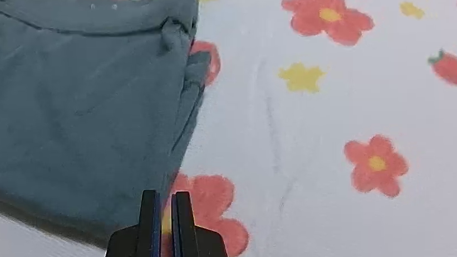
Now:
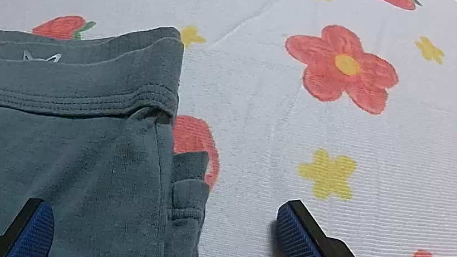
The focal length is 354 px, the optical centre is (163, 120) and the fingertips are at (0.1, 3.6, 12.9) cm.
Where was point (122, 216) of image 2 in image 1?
[150, 81]
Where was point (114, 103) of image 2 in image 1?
[150, 22]
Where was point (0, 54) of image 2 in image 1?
[73, 5]
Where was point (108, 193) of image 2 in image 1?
[143, 71]
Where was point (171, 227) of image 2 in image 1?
[182, 89]
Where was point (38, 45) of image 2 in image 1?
[101, 1]
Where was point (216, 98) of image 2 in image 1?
[224, 31]
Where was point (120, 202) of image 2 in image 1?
[150, 75]
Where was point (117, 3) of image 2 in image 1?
out of view
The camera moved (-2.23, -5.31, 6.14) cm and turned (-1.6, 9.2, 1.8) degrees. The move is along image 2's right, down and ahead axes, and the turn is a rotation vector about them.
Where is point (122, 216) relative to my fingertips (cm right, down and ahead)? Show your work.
Match in image 1: (150, 81)
Lens distortion: small
With the camera's turn undone = (150, 81) rotated by (1.6, -9.2, -1.8) degrees = (91, 71)
Disparity in y = 71 - 216 = -145 px
Pixels from centre = 71 - 120 = -49 px
Depth = (focal length × move down - pixels from centre × move ahead) / disparity = (354 × (-5.31) - (-49) × 6.14) / (-145) = (-1879.74 - (-300.86)) / (-145) = -1578.88 / (-145) = 10.9 cm
Right of the camera = (x - centre x) × depth / focal length = (122 - 163) × 10.9 / 354 = -1.3 cm
Down from the camera = (y - centre y) × depth / focal length = (216 - 120) × 10.9 / 354 = 3.0 cm
Offset = (right, down, depth) - fingertips = (-1.3, 3.0, 10.9) - (0.1, 3.6, 12.9) = (-1.4, -0.6, -2.0) cm
Is that point where the fingertips would close? maybe
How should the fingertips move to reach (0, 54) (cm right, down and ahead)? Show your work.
Match in image 1: (73, 5)
Lens distortion: noticeable, but triangulation still works here
With the camera's turn undone = (73, 5) rotated by (1.6, -9.2, -1.8) degrees = (4, -9)
Disparity in y = -9 - 54 = -63 px
Pixels from centre = -9 - 120 = -129 px
Depth = (focal length × move down - pixels from centre × move ahead) / disparity = (354 × (-5.31) - (-129) × 6.14) / (-63) = (-1879.74 - (-792.06)) / (-63) = -1087.68 / (-63) = 17.3 cm
Right of the camera ≈ -8.7 cm
Down from the camera ≈ -3.5 cm
Offset = (right, down, depth) - fingertips = (-8.7, -3.5, 17.3) - (0.1, 3.6, 12.9) = (-8.8, -7.1, 4.4) cm
Is that point where the fingertips would close? no
